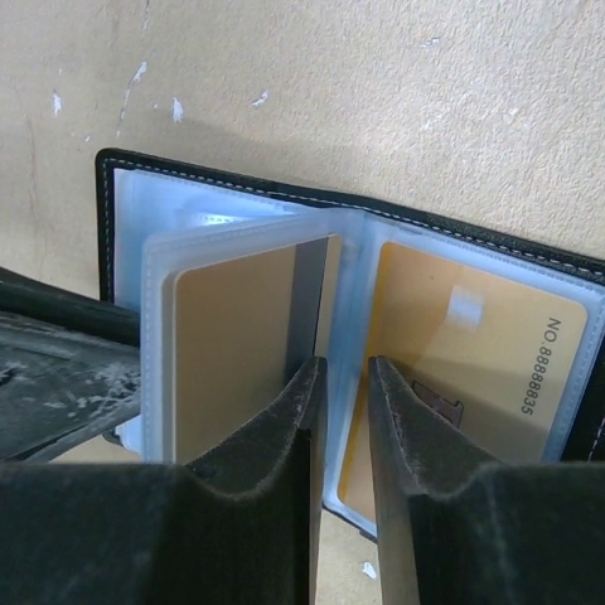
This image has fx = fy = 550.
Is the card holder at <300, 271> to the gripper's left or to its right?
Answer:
Left
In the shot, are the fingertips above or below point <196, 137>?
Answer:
Below
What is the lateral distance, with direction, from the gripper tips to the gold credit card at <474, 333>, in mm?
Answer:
Right: 31 millimeters
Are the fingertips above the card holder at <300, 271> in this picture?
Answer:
No
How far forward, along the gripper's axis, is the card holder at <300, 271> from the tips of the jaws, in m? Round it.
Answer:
0.01 meters
